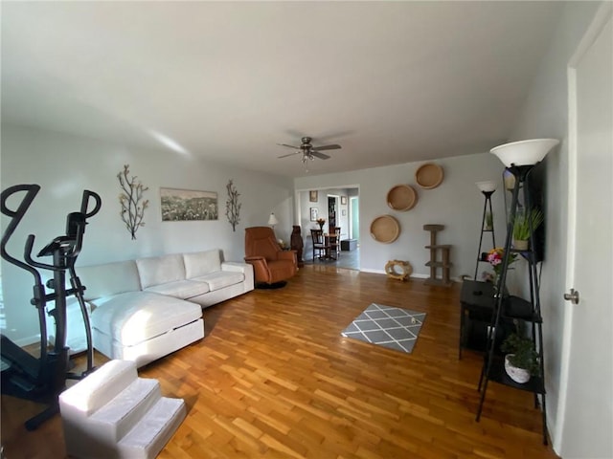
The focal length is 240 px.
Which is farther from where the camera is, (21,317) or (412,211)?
(412,211)

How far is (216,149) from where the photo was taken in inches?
145

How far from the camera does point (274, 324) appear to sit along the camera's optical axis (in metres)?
2.97

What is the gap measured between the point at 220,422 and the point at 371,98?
2.73 m

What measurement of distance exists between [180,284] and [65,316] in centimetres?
152

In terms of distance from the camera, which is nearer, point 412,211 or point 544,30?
point 544,30

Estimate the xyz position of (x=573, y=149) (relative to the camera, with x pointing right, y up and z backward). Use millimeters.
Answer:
(1271, 381, -1148)

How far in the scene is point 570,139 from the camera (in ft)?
3.81

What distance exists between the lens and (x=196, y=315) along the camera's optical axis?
2541mm

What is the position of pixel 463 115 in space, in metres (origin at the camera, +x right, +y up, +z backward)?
(1.67, 1.22, -2.58)

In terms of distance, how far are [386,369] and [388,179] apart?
401 centimetres

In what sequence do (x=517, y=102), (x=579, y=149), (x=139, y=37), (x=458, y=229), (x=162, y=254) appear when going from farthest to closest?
(x=458, y=229) → (x=162, y=254) → (x=517, y=102) → (x=139, y=37) → (x=579, y=149)

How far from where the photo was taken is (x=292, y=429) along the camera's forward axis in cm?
150

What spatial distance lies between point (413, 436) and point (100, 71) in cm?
312

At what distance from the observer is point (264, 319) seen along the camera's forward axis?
3117 mm

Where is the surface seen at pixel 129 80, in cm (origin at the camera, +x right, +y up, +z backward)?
(-132, 111, -180)

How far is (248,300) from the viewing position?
12.6 ft

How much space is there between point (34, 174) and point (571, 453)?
4.83m

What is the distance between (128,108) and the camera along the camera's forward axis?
88.9 inches

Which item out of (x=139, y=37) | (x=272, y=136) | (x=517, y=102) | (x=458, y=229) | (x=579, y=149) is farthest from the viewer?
(x=458, y=229)

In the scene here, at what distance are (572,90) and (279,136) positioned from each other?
2573mm

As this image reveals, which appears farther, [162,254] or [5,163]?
[162,254]

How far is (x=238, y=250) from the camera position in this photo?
505cm
